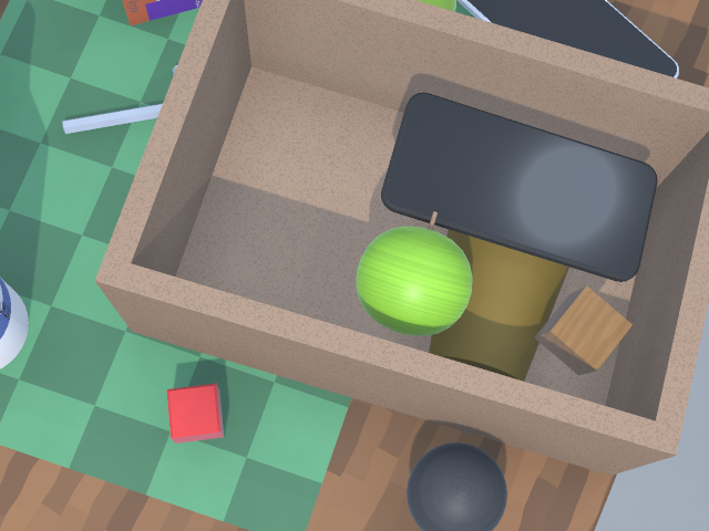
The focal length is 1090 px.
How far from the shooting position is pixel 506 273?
0.599 meters

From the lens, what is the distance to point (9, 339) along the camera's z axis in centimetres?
62.8

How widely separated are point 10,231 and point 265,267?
0.156 meters

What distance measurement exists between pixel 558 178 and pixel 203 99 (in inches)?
7.88

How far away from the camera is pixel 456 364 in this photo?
540 mm

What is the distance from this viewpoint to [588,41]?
0.716 m

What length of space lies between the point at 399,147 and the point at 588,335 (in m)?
0.144

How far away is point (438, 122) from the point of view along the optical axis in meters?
0.601

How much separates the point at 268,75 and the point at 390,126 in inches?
3.36

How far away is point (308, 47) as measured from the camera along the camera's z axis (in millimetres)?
655

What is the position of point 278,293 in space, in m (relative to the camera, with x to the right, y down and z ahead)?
(-0.046, 0.017, 0.666)

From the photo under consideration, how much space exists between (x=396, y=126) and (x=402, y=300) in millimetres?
176

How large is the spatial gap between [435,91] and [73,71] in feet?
0.765

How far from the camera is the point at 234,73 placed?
2.161 ft

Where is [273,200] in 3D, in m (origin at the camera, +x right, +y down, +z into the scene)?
(-0.051, -0.040, 0.682)

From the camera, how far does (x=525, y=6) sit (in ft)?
2.365

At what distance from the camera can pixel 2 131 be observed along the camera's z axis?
0.690m

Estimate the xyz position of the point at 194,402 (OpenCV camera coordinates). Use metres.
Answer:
(-0.091, 0.078, 0.622)
